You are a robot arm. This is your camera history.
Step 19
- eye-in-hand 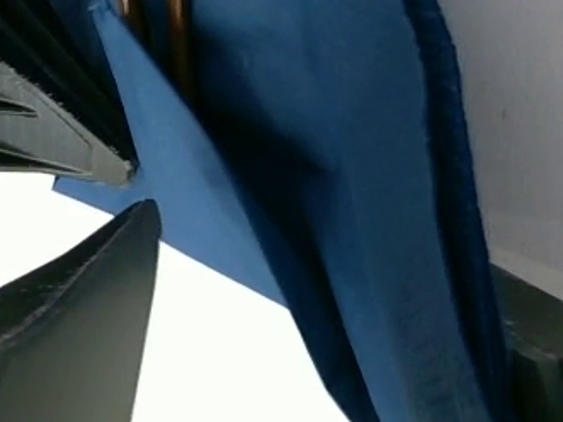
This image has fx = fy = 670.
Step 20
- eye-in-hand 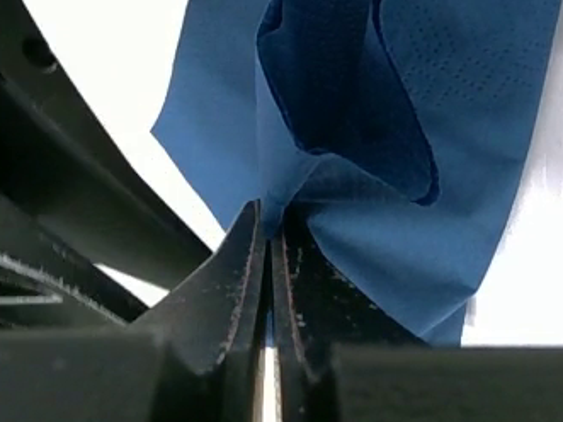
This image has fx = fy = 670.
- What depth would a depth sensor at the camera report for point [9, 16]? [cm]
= 16.0
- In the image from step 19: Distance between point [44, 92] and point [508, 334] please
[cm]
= 14.5
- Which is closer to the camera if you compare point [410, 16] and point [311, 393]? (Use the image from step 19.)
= point [410, 16]
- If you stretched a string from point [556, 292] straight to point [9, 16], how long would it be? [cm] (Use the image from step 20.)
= 16.1
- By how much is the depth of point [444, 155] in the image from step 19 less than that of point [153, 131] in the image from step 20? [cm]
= 16.8
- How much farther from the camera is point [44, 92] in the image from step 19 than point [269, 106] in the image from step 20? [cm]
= 4.5
